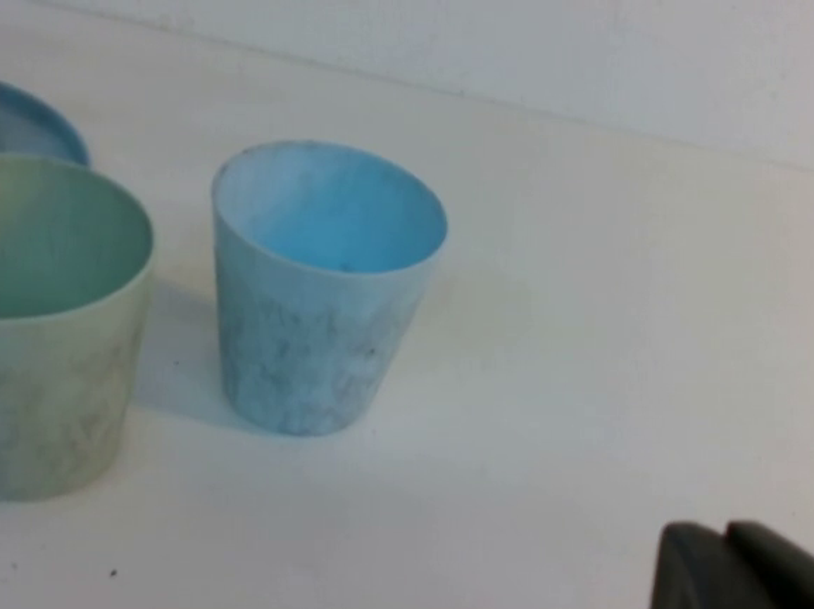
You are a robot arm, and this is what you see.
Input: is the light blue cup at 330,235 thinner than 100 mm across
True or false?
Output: true
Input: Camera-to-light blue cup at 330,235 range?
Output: About 325 mm from the camera.
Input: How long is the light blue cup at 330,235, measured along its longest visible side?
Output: It's 106 mm long.
